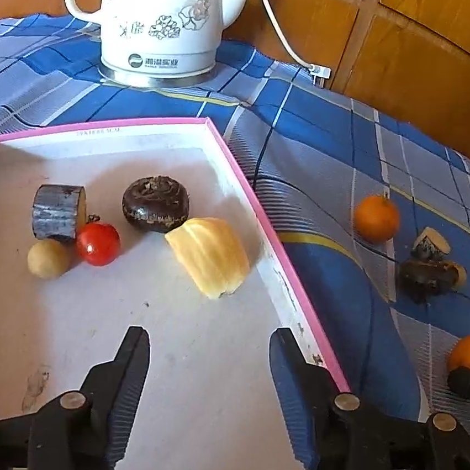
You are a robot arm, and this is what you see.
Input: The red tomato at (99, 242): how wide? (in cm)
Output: 2.6 centimeters
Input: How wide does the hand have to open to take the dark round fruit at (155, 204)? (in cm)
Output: 4.2 centimeters
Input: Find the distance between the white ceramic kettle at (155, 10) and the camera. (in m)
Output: 0.291 meters
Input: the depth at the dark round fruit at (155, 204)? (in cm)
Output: 20.3 centimeters
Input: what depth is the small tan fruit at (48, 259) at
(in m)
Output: 0.172 meters
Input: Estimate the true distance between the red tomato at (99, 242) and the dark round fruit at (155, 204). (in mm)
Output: 42 millimeters
